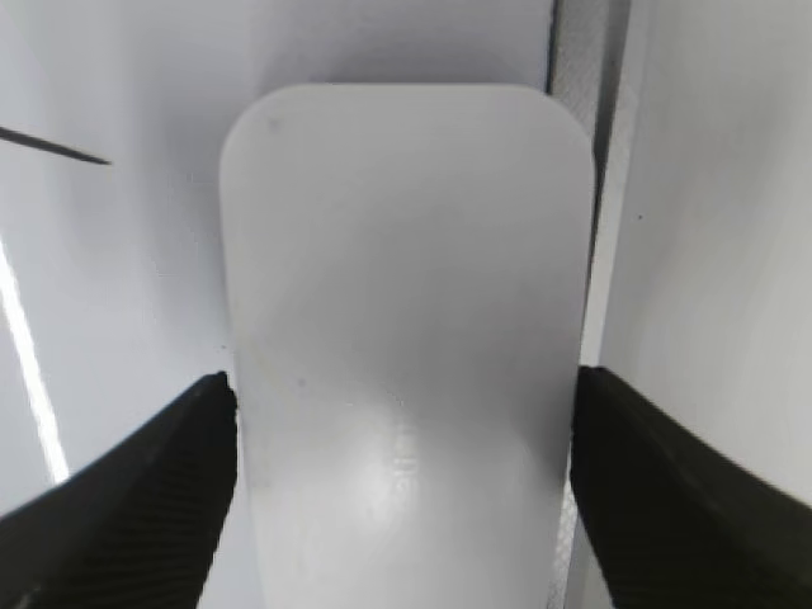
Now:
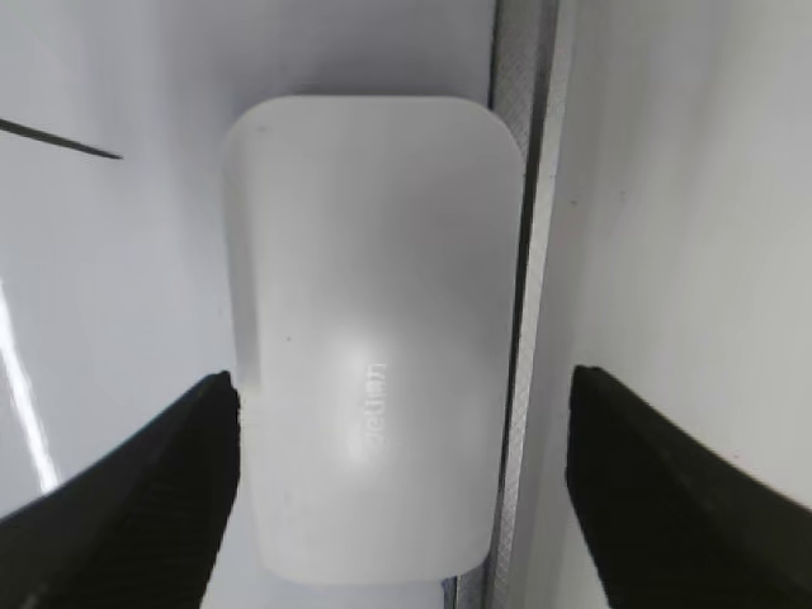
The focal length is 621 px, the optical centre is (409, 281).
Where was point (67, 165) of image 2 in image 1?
[50, 174]
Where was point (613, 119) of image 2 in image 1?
[696, 116]
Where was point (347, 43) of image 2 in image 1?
[378, 26]
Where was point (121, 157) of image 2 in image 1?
[109, 163]
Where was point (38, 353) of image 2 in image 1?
[19, 391]
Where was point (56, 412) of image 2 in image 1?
[40, 459]
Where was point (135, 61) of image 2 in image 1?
[127, 50]
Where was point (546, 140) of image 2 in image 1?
[614, 141]
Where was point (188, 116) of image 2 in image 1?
[190, 115]
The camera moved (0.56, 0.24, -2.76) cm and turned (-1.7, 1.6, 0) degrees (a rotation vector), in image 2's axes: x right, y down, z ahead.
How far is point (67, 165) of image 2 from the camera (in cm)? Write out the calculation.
Match in image 1: (50, 174)
Lens distortion: small
Without the rotation = (50, 174) rotated by (1.7, -1.6, 0) degrees = (24, 153)
Parallax in x = 24 - 67 = -43 px
Pixels from centre = 24 - 409 = -385 px
Depth = (focal length * move right - pixels from centre * move ahead) / parallax = (621 * 0.56 - (-385) * (-2.76)) / (-43) = (347.76 - 1062.6) / (-43) = -714.84 / (-43) = 16.6 cm
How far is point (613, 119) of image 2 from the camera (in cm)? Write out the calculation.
Match in image 1: (696, 116)
Lens distortion: small
Without the rotation = (696, 116) rotated by (1.7, -1.6, 0) degrees = (677, 98)
Parallax in x = 677 - 613 = 64 px
Pixels from centre = 677 - 409 = 268 px
Depth = (focal length * move right - pixels from centre * move ahead) / parallax = (621 * 0.56 - 268 * (-2.76)) / 64 = (347.76 - (-739.68)) / 64 = 1087.44 / 64 = 17.0 cm
